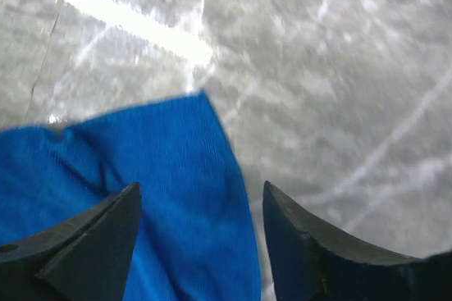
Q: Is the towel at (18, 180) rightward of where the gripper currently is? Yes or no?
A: no
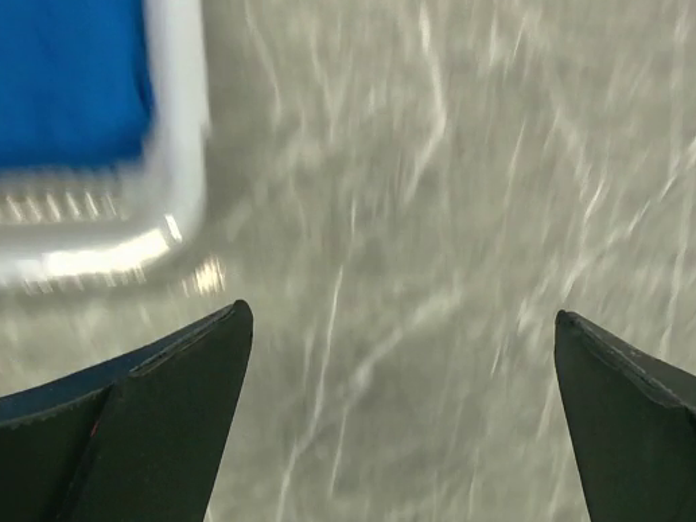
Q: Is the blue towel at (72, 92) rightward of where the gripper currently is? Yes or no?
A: no
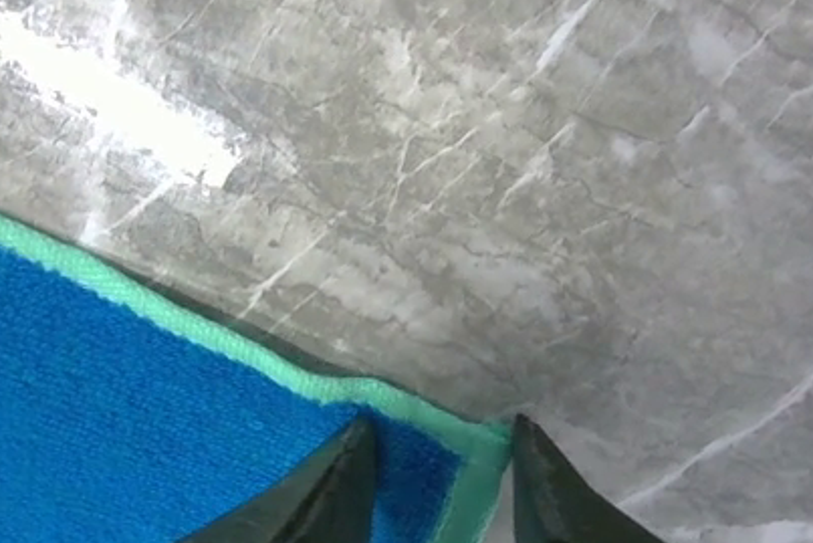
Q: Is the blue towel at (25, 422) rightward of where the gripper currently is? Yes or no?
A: no
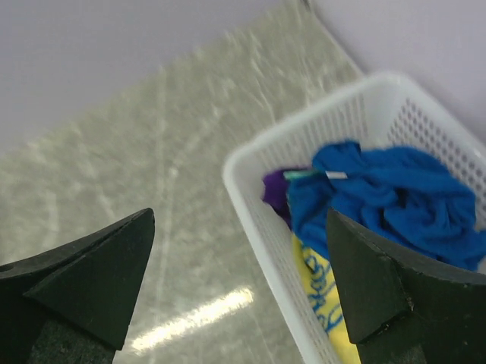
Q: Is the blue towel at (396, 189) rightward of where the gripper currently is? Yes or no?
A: yes
